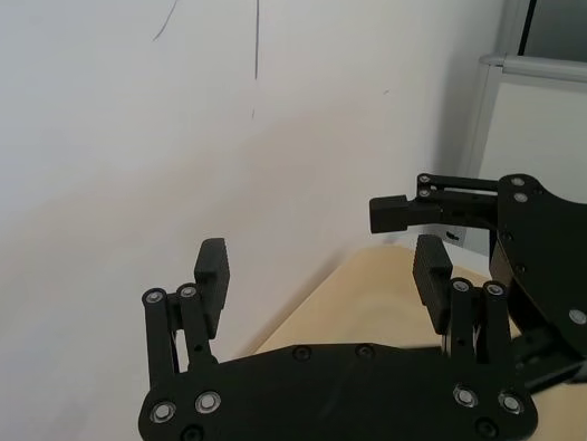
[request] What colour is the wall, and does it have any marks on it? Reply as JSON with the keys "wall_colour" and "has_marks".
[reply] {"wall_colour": "white", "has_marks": true}
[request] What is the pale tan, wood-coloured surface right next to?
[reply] The tan surface is right next to the white wall.
[request] For this image, determine the depth of the plain white wall near (99, 145). [centimeters]
[reply] 22.5
[request] What's the distance from my viewpoint to the spot near (578, 124)? [centimeters]
[reply] 54.3
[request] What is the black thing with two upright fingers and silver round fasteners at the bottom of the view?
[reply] It is a robot gripper with two fingers.
[request] How much distance separates the camera from point (275, 66)? [centimeters]
[reply] 30.0
